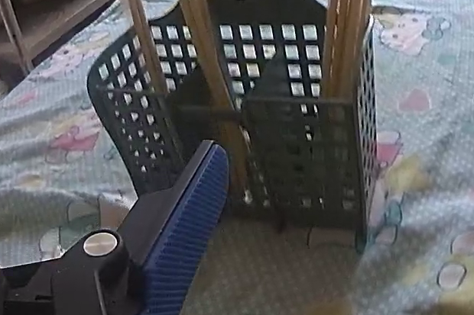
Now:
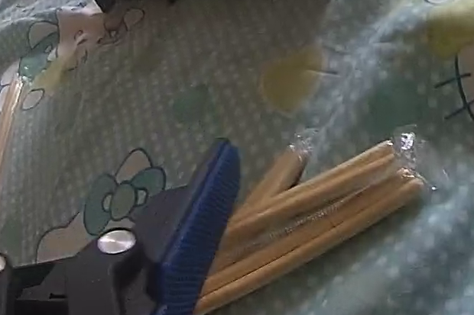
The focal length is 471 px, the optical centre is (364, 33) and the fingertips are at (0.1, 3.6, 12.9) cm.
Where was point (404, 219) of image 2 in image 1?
out of view
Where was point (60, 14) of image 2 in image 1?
[101, 200]
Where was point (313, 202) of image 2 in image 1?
out of view
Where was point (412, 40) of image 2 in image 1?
out of view
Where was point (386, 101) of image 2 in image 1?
out of view
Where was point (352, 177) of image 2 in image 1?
out of view
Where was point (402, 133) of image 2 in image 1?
out of view
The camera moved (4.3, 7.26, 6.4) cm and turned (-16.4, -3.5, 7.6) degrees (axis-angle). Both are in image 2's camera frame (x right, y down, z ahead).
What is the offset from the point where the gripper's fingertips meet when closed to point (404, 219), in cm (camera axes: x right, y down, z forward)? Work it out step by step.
In image 1: out of view, so can't triangulate
Depth by eye ≈ 14.1 cm
Right of the camera ≈ 1.3 cm
Down from the camera ≈ 5.9 cm
From the fingertips = (right, down, depth) - fingertips = (1.3, 5.9, 14.1) - (0.1, 3.6, 12.9) = (1.2, 2.3, 1.2) cm
Is that point where the fingertips would close? no
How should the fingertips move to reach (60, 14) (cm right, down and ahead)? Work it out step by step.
In image 1: (101, 200)
Lens distortion: too large to triangulate
Depth by eye ≈ 27.5 cm
Right of the camera ≈ -21.0 cm
Down from the camera ≈ -1.3 cm
From the fingertips = (right, down, depth) - fingertips = (-21.0, -1.3, 27.5) - (0.1, 3.6, 12.9) = (-21.1, -4.9, 14.6) cm
Is that point where the fingertips would close? no
